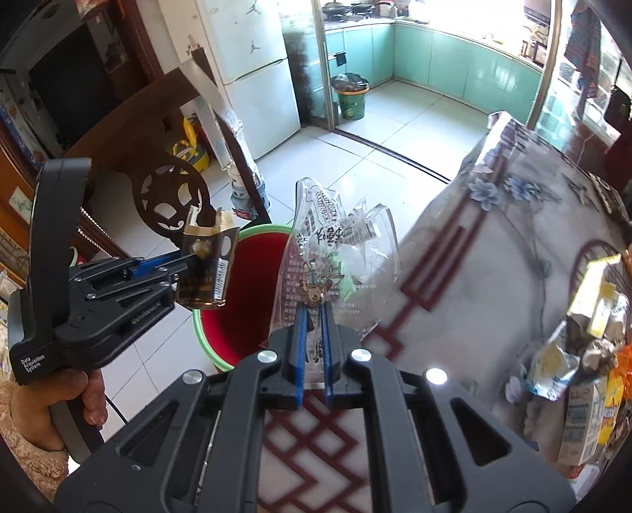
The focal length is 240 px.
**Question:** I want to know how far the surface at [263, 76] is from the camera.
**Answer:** 47.2 in

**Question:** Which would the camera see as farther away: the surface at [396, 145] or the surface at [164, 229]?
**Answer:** The surface at [396, 145]

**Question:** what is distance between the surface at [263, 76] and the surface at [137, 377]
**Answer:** 73.4 in

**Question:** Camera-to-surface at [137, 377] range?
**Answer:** 34.7 in

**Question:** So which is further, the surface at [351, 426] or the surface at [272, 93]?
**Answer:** The surface at [272, 93]

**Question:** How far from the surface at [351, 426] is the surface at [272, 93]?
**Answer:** 65.7 in

